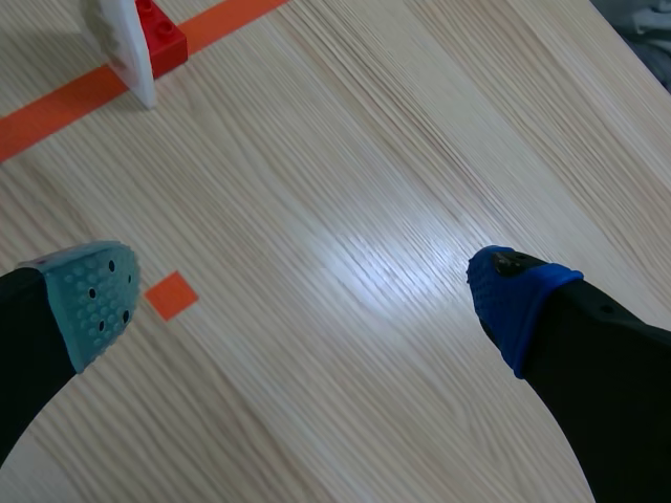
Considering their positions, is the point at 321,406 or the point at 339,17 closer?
the point at 321,406

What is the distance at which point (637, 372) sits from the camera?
2.48 inches

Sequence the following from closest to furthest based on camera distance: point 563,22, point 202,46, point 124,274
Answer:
point 124,274, point 202,46, point 563,22

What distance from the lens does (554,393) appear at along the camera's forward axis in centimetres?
8.4

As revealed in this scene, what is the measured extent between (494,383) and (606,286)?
0.12 metres

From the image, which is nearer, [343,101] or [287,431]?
[287,431]

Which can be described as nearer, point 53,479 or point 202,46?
point 53,479

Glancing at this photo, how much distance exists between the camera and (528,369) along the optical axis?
0.306ft

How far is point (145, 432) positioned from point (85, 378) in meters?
0.04

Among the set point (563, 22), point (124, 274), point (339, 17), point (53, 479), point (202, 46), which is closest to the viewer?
point (124, 274)

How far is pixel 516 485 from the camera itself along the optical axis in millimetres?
245

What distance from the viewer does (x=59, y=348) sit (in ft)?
0.29

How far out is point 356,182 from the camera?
0.843 ft

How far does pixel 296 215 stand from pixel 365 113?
0.09 m

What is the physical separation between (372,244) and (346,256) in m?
0.02

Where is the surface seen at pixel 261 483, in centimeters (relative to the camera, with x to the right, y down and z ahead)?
(-4.1, 12.1, 20.9)

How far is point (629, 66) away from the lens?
348 millimetres

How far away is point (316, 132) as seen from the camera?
256 millimetres

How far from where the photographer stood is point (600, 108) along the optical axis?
1.077 ft

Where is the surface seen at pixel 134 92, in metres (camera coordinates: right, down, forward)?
(-0.116, -0.088, 0.227)

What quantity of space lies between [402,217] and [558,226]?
0.12 metres

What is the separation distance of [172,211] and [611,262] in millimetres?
303

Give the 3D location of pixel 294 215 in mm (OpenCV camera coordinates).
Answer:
(-28, -20, 242)
